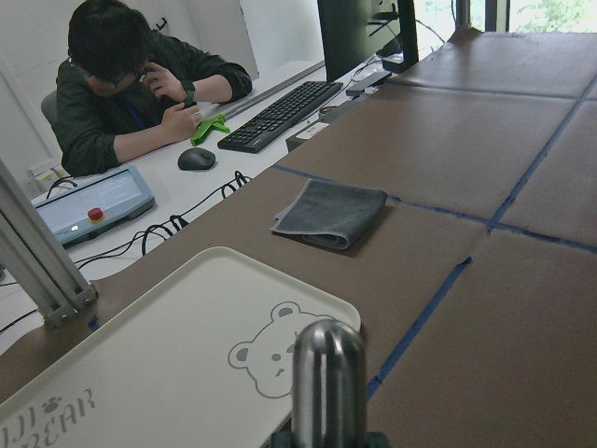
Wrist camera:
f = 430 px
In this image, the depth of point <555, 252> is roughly 48.5 centimetres.
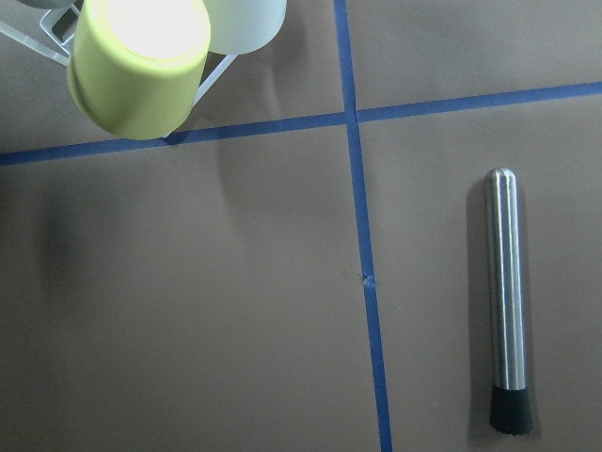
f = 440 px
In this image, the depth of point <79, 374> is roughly 37.2 centimetres.
